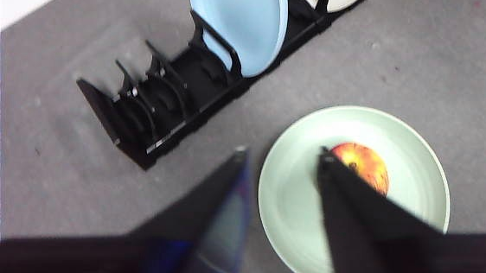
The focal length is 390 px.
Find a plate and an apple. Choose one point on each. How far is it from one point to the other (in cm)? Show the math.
Plate: at (406, 149), depth ≈ 44.9 cm
Apple: at (365, 164), depth ≈ 40.9 cm
Difference in the image plane ≈ 5.6 cm
Depth difference = 44.9 − 40.9 = 4.0 cm
Distance = √(difference in the image plane² + depth difference²) = √(5.6² + 4.0²) = 6.9 cm
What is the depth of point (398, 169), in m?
0.443
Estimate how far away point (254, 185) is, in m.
0.469
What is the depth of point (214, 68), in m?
0.549
